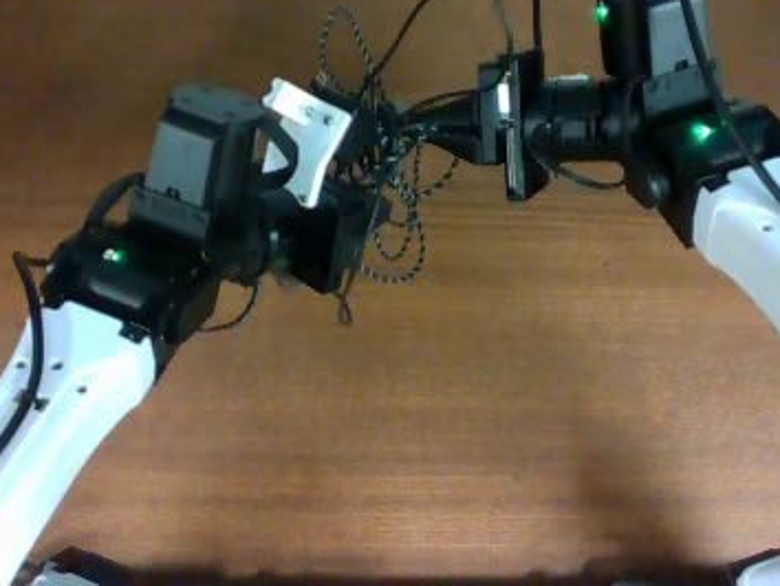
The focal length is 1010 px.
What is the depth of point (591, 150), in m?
0.665
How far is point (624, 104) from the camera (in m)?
0.648
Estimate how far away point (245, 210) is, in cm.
64.0
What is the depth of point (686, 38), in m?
0.598
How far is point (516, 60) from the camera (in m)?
0.664
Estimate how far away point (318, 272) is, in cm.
67.3
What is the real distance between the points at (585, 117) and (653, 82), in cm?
6.2
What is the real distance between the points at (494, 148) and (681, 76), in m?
0.136
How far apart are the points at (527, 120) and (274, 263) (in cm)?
19.4
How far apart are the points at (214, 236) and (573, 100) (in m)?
0.250
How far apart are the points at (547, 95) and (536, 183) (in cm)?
6.8
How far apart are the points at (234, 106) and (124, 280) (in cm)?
12.4
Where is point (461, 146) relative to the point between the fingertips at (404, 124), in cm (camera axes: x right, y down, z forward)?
3.8, 1.8, -4.6
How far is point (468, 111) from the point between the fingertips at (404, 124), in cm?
7.0
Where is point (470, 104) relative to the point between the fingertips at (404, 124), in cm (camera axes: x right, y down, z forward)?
4.3, -1.0, -5.9
